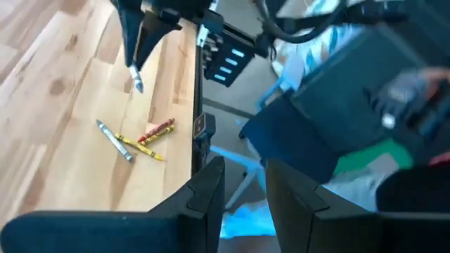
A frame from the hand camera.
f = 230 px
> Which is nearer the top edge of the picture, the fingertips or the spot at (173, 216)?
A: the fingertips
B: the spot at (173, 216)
A
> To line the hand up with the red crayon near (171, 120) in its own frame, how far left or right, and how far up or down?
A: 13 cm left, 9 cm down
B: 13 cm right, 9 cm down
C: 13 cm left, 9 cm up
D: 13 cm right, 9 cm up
A
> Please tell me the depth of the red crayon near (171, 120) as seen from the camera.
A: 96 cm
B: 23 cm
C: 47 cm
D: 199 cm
C
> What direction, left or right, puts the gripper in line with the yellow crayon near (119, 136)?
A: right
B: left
B
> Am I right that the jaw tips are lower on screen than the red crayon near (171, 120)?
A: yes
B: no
A
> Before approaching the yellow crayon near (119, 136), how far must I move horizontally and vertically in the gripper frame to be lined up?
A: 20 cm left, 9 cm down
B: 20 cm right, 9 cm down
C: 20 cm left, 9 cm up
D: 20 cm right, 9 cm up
A
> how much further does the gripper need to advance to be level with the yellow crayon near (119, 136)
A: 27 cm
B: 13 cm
A
